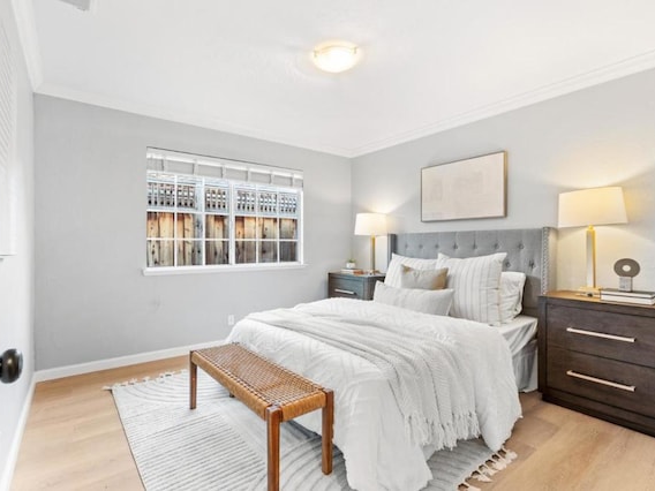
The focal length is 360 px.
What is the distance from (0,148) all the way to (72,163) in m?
1.82

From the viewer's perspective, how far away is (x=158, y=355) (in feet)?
11.6

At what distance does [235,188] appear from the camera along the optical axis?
4.14 m

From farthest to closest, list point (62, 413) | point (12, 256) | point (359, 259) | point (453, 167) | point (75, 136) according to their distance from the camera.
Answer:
point (359, 259)
point (453, 167)
point (75, 136)
point (62, 413)
point (12, 256)

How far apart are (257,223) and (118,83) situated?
1.97 meters

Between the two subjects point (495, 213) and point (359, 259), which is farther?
point (359, 259)

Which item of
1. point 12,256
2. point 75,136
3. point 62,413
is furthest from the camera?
point 75,136

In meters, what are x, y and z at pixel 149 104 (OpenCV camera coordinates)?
(-1.67, -1.32, 3.37)

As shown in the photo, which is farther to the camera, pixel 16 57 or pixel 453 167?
pixel 453 167

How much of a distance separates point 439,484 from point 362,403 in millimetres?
573

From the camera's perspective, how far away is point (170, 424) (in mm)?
2322

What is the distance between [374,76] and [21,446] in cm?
336

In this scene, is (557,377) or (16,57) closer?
(16,57)

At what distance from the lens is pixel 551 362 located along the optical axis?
267 centimetres

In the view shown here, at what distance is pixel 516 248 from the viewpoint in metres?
3.23

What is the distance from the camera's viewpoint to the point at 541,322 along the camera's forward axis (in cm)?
274

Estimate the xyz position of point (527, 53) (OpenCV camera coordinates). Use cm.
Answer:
(138, -133, 253)

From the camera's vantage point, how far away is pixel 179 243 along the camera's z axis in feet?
12.5

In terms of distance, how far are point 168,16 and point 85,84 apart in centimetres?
138

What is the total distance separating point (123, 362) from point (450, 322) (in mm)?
2918

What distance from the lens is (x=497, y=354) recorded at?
2268 millimetres

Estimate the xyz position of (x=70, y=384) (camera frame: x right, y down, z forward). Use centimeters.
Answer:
(-210, 114, 294)

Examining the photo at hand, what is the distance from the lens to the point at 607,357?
241cm
